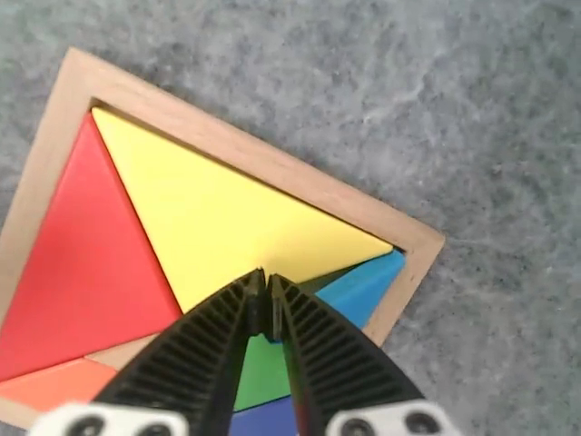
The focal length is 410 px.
Not the pixel distance, the real one: how far is the red triangle near 83,255 from the yellow triangle near 219,219 (cm)? No need to be exact.
Answer: 4 centimeters
What's the camera's distance to the yellow triangle near 219,219 (cm)? No need to be exact.
Answer: I'd say 13 centimeters.
Identify the one closer to the camera: pixel 276,329 or pixel 472,217.
Answer: The nearer one is pixel 276,329.
Find the distance between pixel 130,240 and pixel 67,47. Give it in cm. No need to be exact.
Answer: Roughly 6 centimeters.
